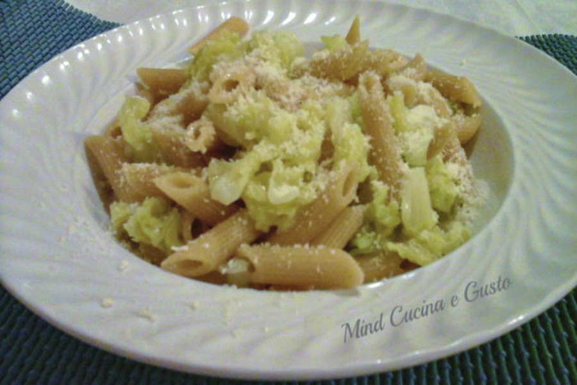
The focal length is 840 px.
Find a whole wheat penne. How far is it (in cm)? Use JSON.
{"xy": [301, 266], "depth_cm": 28.7}
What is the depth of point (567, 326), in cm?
29.1
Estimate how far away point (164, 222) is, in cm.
31.3
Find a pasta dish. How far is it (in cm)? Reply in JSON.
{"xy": [290, 162], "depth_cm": 30.2}
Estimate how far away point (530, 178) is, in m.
0.324
